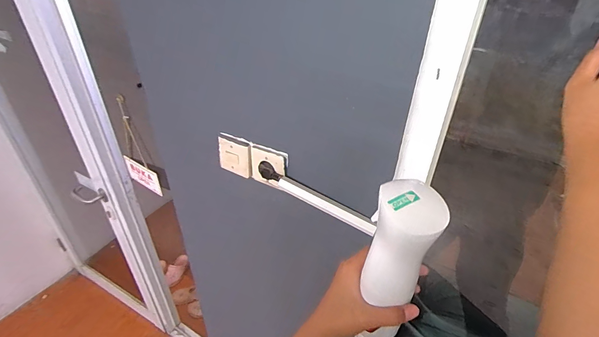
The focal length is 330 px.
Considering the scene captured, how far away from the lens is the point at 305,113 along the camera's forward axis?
1.104 metres

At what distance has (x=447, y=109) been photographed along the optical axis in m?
0.447

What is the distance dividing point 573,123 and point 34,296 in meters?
2.834

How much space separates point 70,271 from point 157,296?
3.230ft

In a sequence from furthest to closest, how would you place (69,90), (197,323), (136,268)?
(197,323) → (136,268) → (69,90)

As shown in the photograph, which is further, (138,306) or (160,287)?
(138,306)

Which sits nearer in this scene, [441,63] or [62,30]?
[441,63]

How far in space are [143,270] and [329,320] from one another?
1.507 metres

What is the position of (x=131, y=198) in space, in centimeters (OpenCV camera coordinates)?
(-68.2, 12.4, 132.7)

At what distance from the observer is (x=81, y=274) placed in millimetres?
2199

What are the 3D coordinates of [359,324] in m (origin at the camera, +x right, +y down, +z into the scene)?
(0.058, 0.153, 0.320)

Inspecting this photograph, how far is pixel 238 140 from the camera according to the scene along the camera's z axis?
0.671 meters

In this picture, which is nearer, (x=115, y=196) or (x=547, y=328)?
(x=547, y=328)

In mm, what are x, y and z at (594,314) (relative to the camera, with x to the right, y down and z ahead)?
(224, 111, 249)

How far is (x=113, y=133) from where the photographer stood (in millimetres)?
1134

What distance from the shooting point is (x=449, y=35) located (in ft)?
1.311

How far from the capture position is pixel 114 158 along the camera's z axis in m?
1.179

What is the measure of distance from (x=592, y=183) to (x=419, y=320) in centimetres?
153.5

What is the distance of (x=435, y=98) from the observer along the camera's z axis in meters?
0.447

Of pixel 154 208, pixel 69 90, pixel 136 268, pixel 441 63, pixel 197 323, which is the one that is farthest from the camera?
pixel 154 208

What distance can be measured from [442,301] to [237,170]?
1.418 meters

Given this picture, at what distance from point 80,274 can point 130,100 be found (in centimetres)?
183.5

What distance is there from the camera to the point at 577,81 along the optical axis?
32.4 centimetres
